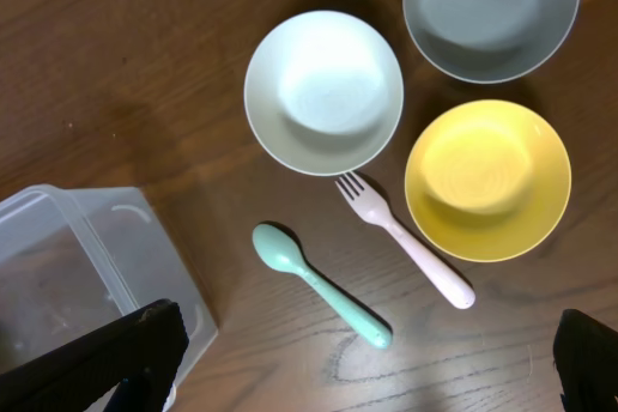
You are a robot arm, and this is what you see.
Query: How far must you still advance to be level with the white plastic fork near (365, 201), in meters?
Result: 0.228m
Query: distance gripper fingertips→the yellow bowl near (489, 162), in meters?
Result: 0.259m
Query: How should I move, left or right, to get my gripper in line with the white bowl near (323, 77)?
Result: left
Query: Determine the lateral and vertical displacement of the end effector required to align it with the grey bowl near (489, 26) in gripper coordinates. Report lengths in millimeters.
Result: 98mm to the right, 65mm up
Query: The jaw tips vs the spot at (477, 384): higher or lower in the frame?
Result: higher
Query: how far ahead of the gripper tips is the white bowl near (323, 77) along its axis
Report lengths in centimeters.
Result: 26.8cm
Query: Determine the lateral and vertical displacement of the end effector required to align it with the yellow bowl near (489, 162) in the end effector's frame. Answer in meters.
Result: 0.102m to the right, 0.038m down
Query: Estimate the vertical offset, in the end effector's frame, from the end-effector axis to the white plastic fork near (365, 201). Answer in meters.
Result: 0.072m down
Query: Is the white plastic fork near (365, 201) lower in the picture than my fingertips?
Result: no
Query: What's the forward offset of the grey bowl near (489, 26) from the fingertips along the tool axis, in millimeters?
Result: 267mm
